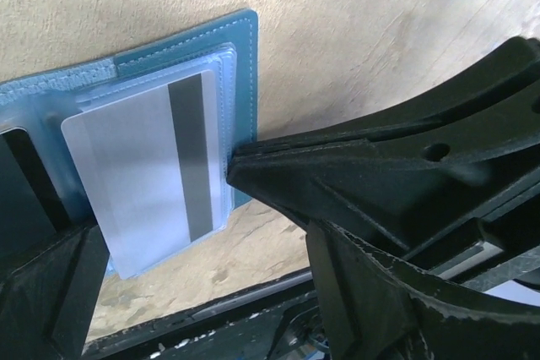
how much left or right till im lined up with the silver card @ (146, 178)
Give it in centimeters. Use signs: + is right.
-2.2
